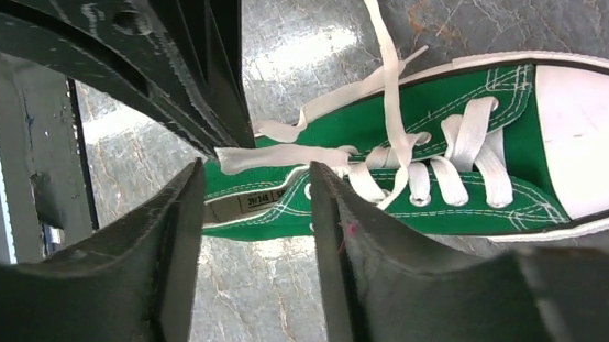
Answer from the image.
**Question:** fingertips—the white size tag seen at <256, 200> distance?
(A) 0.065 m (B) 0.100 m
**Answer:** B

